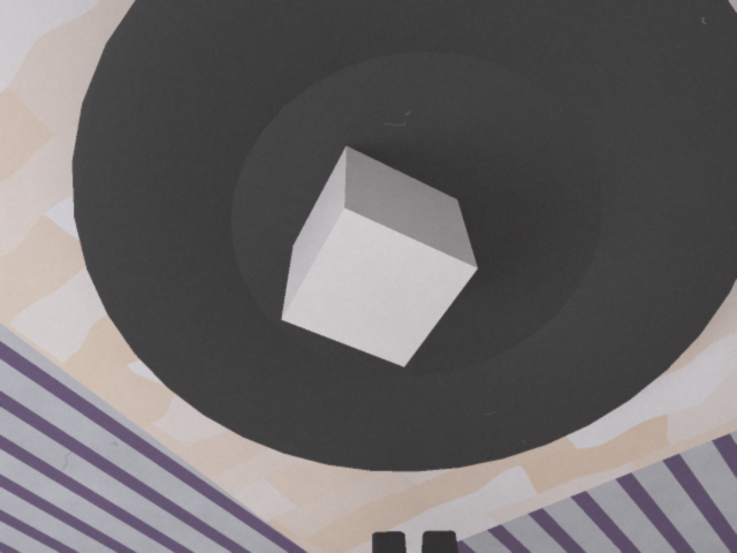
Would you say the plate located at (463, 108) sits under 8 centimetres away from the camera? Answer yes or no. no
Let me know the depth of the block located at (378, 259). 17 centimetres
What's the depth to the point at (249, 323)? 24 centimetres
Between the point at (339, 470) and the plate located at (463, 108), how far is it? 18 centimetres
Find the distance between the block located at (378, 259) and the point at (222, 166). 6 centimetres
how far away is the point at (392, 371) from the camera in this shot 25 centimetres
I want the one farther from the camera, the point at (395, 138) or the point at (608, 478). the point at (608, 478)
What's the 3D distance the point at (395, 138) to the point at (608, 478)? 21 centimetres
